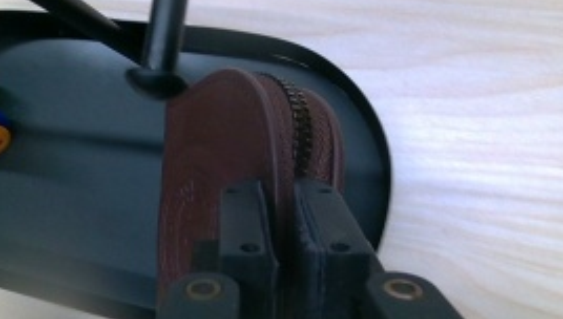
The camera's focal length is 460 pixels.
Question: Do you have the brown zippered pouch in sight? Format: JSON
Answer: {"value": true}

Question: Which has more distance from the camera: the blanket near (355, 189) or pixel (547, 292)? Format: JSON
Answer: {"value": null}

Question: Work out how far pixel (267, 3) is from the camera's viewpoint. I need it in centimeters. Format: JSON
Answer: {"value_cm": 25.8}

